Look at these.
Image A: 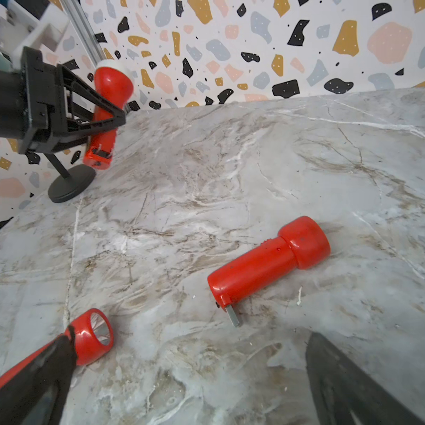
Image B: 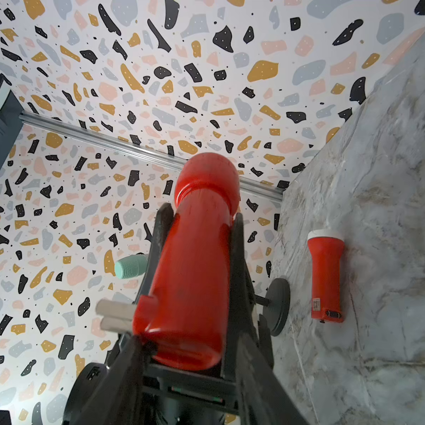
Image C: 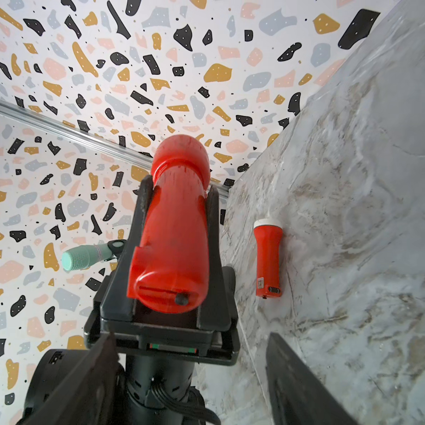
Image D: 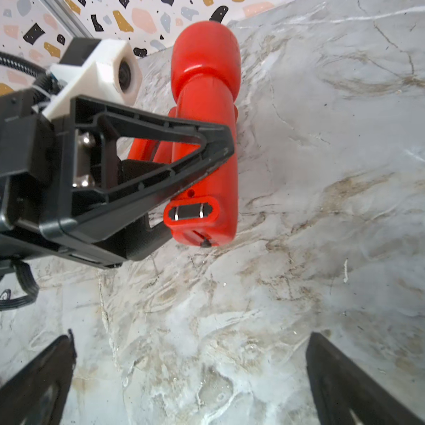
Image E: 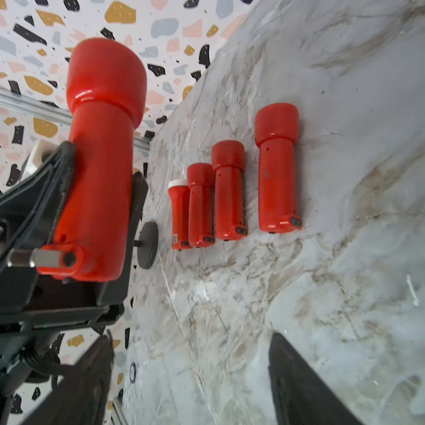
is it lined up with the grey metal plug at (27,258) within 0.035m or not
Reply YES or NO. NO
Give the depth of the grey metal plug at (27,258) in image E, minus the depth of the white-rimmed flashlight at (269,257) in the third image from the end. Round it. -0.28m
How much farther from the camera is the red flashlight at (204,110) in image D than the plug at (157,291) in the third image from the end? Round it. 0.02m
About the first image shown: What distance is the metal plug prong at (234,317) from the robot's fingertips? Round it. 0.15m
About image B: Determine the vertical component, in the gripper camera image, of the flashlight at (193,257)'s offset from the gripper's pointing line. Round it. up: 0.02m
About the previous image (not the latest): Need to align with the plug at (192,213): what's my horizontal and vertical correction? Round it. right: 0.00m and up: 0.04m
